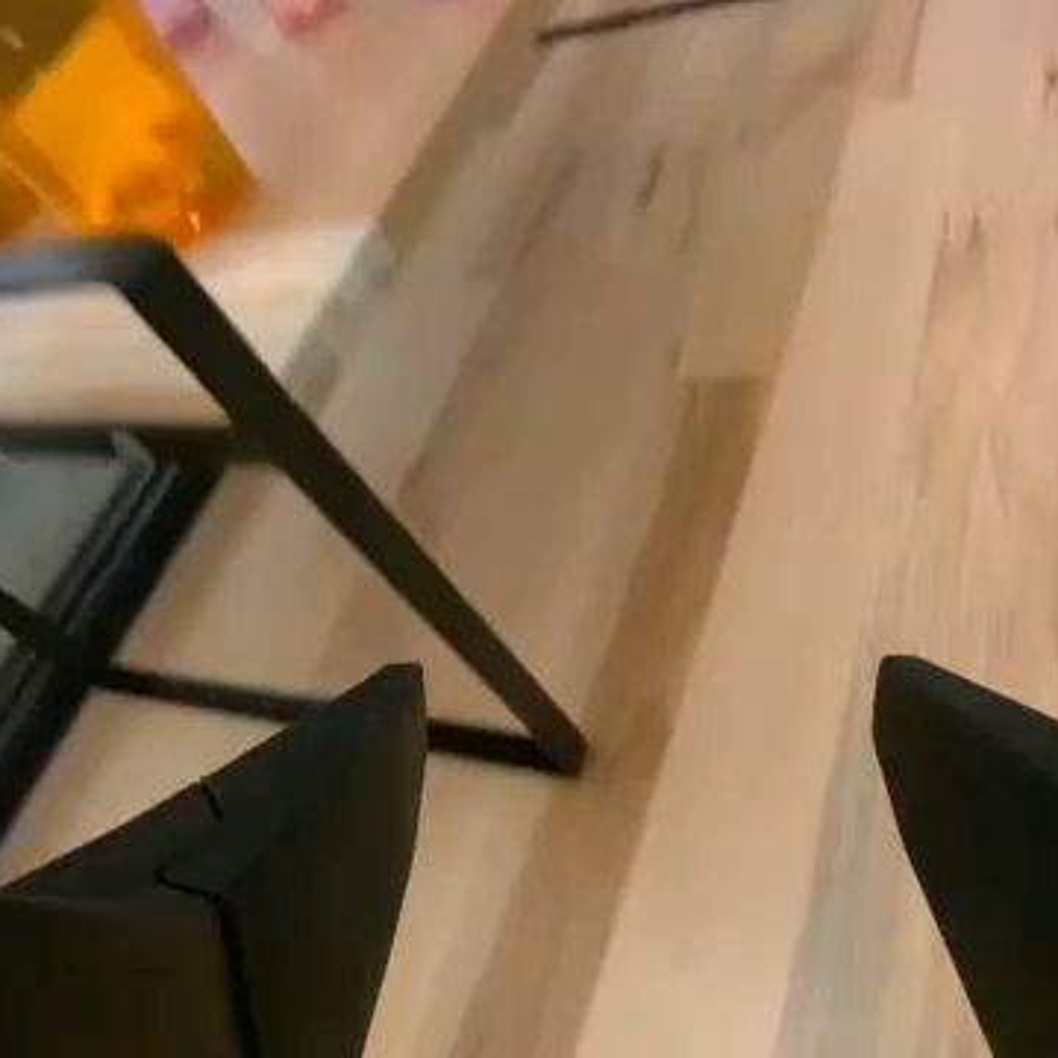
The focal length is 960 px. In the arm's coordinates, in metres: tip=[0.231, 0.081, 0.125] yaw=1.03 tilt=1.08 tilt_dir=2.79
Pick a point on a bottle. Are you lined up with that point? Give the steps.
Bottle: at (60, 69)
Spot straight below the gripper: (824, 1001)
Gap right in the image ≈ -0.092 m
Gap up in the image ≈ 0.127 m
Image right, in the arm's axes = (cos(yaw), sin(yaw)) = (cos(1.03), sin(1.03)) = (0.515, 0.857)
Image up, in the arm's axes = (-sin(yaw), cos(yaw)) = (-0.857, 0.515)
Move = gap right × image right + gap up × image up = -0.092 × (0.515, 0.857) + 0.127 × (-0.857, 0.515) = (-0.156, -0.013) m
Goal = tip + move = (0.231, 0.081) + (-0.156, -0.013) = (0.075, 0.068) m
Distance to move = √((-0.156)² + (-0.013)²) = 0.157 m
Lined up (within 0.02 m)? 0.157 ≥ 0.02, so no
